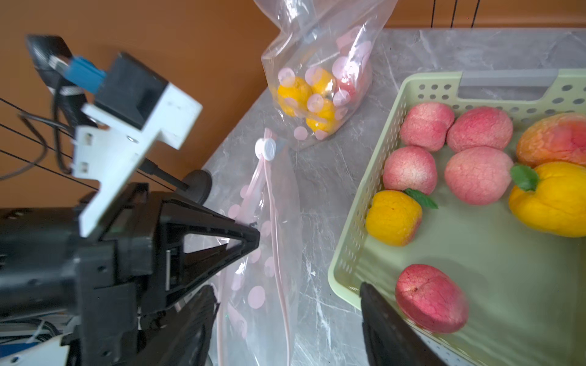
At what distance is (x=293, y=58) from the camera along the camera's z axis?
281mm

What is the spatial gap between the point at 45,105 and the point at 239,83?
0.381 metres

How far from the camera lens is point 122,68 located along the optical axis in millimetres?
104

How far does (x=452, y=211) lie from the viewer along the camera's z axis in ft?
0.869

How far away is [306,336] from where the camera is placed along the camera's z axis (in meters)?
0.277

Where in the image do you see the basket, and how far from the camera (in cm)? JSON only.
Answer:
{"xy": [349, 253], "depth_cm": 25.2}

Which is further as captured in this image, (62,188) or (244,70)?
(244,70)

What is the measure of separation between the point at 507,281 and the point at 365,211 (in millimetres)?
154

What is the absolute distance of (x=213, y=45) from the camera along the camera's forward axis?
0.495 metres

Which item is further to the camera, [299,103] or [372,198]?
[299,103]

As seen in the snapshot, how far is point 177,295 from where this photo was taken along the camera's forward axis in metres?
0.143

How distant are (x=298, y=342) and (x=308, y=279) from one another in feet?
0.243

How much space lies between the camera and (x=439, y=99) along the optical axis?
0.291 meters

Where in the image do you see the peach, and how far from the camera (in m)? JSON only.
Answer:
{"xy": [431, 298], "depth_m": 0.196}

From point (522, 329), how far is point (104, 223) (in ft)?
1.177

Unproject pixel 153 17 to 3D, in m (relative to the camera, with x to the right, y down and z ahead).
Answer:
(-0.263, -0.298, 0.407)

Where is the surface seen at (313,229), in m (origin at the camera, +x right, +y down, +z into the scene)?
(0.045, 0.078, 0.342)

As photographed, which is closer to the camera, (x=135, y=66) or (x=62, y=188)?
(x=135, y=66)

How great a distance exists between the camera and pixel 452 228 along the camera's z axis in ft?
0.844
